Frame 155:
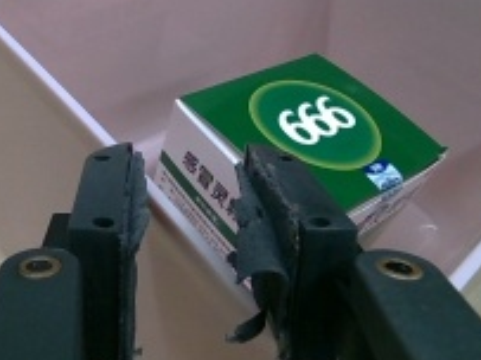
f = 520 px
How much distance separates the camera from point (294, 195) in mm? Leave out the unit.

89

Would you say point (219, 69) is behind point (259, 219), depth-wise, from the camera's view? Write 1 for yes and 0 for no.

1

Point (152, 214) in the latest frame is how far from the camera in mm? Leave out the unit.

97

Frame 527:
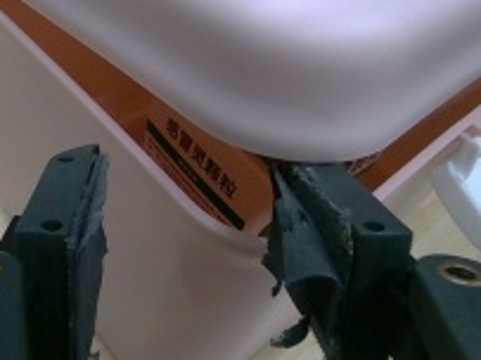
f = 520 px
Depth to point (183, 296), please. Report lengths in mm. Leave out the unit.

141

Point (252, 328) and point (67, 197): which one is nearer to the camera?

point (67, 197)

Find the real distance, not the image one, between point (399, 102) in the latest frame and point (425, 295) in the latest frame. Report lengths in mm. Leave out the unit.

59

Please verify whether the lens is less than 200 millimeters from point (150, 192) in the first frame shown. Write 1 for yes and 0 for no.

1

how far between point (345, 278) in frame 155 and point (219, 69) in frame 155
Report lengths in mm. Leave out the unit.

221

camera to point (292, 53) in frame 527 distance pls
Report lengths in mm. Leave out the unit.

108

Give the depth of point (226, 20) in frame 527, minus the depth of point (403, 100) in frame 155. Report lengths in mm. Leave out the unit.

-198

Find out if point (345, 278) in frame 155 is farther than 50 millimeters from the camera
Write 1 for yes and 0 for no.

1

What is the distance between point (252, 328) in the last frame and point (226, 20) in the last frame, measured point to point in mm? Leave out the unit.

108

